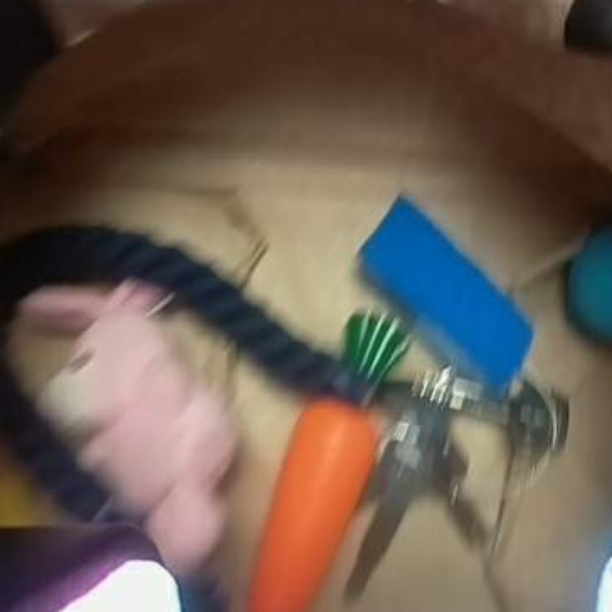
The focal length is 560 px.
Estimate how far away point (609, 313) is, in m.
0.189
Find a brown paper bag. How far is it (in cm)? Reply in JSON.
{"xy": [239, 110], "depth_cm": 20.1}
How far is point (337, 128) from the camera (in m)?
0.206
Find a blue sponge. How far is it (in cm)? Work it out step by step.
Location: (468, 320)
Edges: (418, 325), (477, 267)
Apparent span = √((477 - 418)² + (325 - 267)²) = 83 px
Physical span ≈ 2.9 cm
Distance from the camera = focal length · physical span / apparent span = 560 · 2.9 / 83 = 19.6 cm
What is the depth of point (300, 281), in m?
0.204
